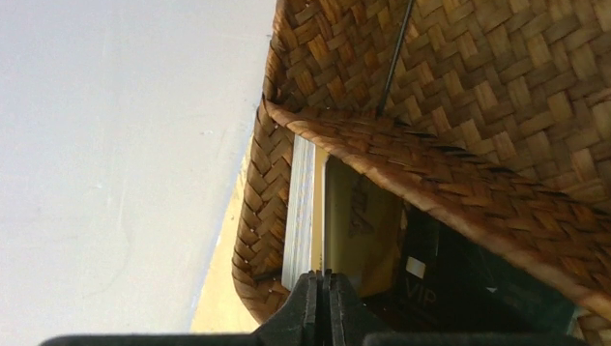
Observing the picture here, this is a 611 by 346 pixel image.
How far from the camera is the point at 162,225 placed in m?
0.364

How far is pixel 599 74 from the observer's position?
0.464ft

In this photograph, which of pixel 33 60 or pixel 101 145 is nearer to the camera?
pixel 33 60

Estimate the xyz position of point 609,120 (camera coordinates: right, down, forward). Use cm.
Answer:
(10.6, -1.8, 13.9)

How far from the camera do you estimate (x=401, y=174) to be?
127mm

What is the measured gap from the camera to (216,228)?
1.241 feet

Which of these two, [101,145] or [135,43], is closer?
[135,43]

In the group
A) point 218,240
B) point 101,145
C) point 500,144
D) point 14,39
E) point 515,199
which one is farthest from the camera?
point 218,240

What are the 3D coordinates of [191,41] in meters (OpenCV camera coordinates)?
(-0.073, -0.085, 0.281)

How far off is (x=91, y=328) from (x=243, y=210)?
0.300 m

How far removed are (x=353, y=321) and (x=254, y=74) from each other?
0.251 meters

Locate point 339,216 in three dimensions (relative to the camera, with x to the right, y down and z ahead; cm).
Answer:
(1.4, 1.8, 17.4)

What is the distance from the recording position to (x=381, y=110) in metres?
0.217

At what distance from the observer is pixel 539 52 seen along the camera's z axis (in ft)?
0.517

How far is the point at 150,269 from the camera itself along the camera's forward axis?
38.9 cm

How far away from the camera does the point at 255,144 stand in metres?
0.182

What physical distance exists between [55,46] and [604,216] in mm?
276

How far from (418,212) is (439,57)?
72mm

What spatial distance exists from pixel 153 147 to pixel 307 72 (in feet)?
0.572

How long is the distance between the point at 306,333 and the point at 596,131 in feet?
0.415

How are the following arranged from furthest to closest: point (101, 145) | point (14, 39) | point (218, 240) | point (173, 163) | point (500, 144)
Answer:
point (218, 240) > point (173, 163) > point (101, 145) > point (14, 39) > point (500, 144)

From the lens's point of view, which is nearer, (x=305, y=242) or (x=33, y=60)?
(x=305, y=242)

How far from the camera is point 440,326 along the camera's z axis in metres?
0.184
